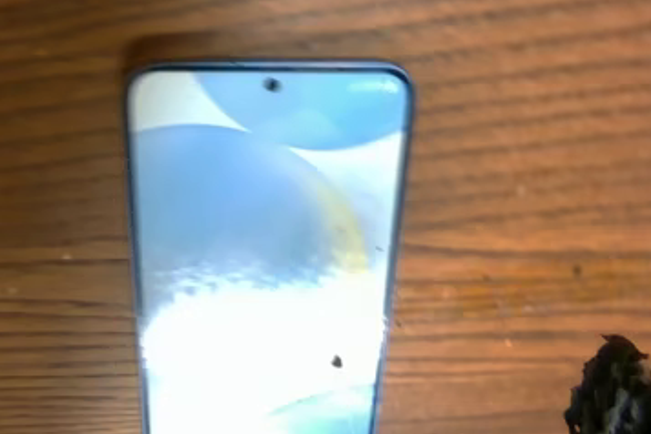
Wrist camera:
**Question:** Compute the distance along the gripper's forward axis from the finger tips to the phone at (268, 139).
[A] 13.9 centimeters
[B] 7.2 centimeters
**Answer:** [B] 7.2 centimeters

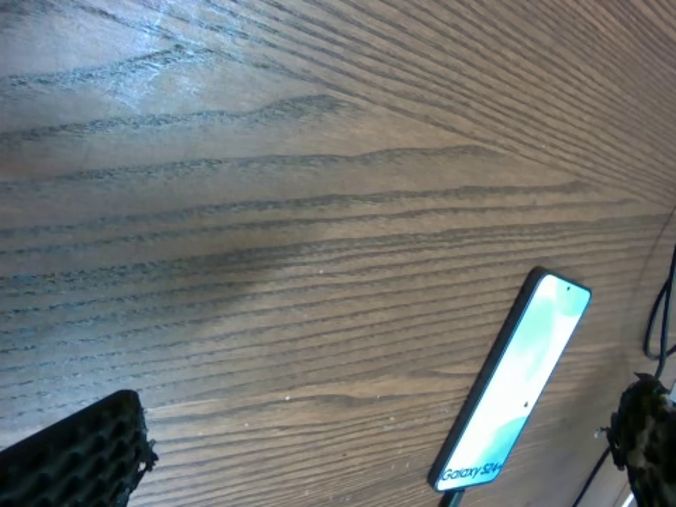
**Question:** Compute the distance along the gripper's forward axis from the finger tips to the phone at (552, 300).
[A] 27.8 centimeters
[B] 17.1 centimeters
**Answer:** [B] 17.1 centimeters

